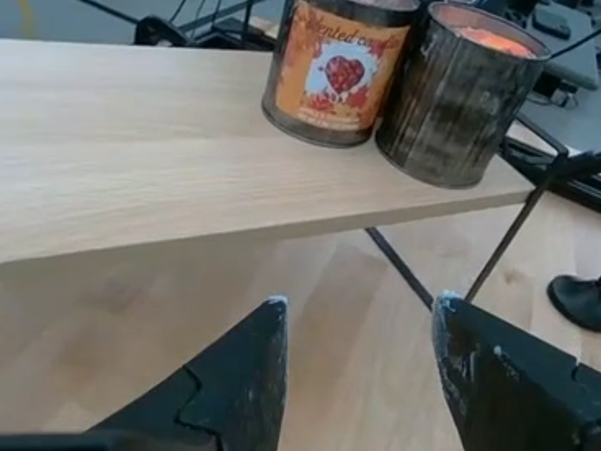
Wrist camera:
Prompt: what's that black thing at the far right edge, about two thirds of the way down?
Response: It looks like the toe of a black shoe on the floor.

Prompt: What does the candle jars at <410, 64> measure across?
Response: around 7.1 centimetres

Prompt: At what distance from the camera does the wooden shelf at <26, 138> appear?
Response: around 25.6 centimetres

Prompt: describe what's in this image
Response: Two dark gripper fingers point toward the edge of a pale wooden board holding two candle tins, one with an orange heart label, with a wood floor below and cables and other gear in the background.

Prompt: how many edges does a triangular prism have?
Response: A triangular prism has nine edges.

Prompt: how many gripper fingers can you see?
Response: There are two gripper fingers visible.

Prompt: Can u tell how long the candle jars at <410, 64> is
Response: around 11.0 centimetres

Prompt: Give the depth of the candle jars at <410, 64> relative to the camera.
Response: around 30.7 centimetres

